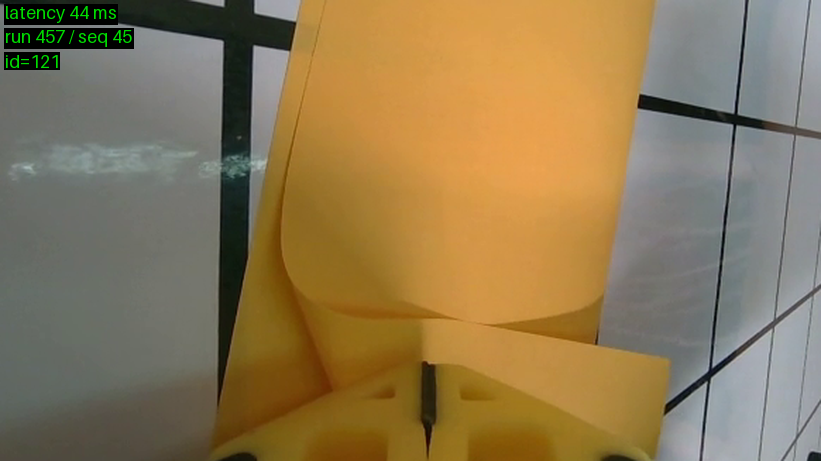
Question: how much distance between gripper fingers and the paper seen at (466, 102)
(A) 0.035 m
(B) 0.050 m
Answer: (B) 0.050 m

